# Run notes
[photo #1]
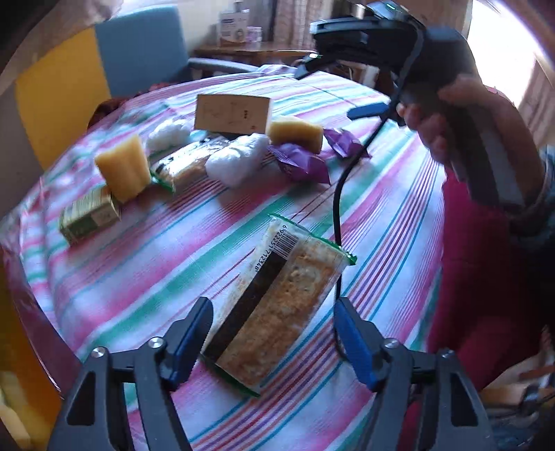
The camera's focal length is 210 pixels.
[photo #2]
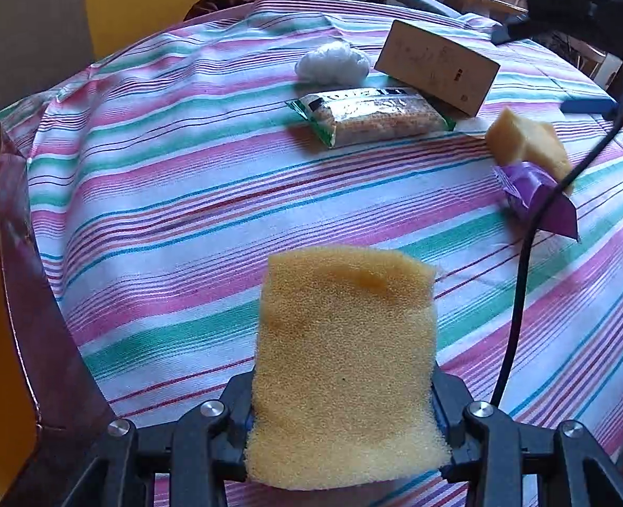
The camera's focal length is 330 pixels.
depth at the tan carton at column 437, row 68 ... 216 mm
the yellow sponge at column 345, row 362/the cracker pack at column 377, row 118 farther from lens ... The cracker pack
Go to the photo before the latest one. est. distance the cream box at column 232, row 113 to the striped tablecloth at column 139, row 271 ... 209 mm
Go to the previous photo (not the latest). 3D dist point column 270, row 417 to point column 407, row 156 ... 396 mm
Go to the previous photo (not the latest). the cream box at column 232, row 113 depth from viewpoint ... 227 mm
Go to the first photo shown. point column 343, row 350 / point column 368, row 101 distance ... 568 mm
